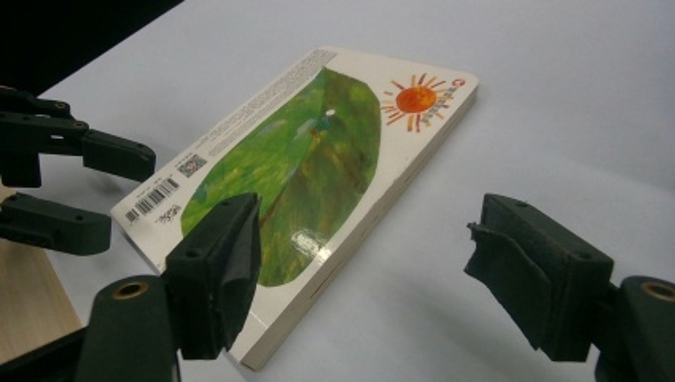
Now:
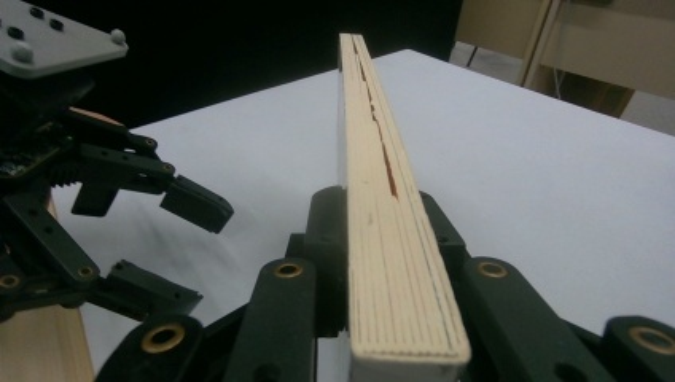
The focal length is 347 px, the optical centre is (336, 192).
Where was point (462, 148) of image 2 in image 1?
out of view
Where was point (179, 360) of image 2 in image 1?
on the gripper
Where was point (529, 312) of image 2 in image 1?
on the gripper
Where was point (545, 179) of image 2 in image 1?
out of view
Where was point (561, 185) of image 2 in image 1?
out of view
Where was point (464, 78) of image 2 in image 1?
out of view
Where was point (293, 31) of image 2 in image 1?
out of view
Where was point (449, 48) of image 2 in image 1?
out of view
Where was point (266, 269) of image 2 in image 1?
on the gripper
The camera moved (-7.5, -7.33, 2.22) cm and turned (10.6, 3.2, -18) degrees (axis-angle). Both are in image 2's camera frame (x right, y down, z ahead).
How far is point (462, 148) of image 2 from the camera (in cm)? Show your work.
Match in image 1: out of view, so can't triangulate
Depth: about 32.8 cm
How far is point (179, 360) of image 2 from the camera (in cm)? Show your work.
Match in image 1: it moves with the camera, so can't triangulate
Depth: about 5.1 cm
